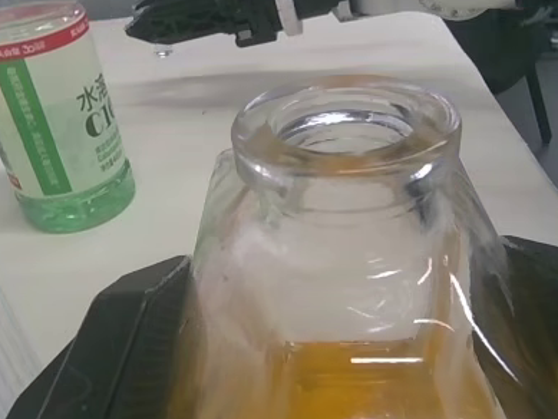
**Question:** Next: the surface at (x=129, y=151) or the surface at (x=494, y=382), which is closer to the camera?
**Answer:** The surface at (x=494, y=382)

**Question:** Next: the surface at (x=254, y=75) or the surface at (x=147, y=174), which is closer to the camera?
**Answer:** The surface at (x=147, y=174)

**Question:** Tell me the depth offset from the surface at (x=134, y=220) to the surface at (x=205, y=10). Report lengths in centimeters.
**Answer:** Roughly 6.1cm

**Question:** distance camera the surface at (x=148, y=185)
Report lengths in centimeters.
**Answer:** Roughly 33.2cm

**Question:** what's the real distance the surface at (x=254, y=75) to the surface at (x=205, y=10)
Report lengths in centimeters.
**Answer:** Roughly 8.8cm

